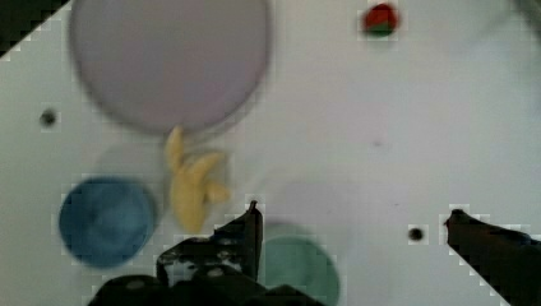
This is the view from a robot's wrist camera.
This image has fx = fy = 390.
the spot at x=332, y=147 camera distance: 50 cm
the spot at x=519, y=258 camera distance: 13 cm
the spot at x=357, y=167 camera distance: 50 cm
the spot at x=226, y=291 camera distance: 9 cm
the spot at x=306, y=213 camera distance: 51 cm
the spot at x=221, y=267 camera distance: 10 cm
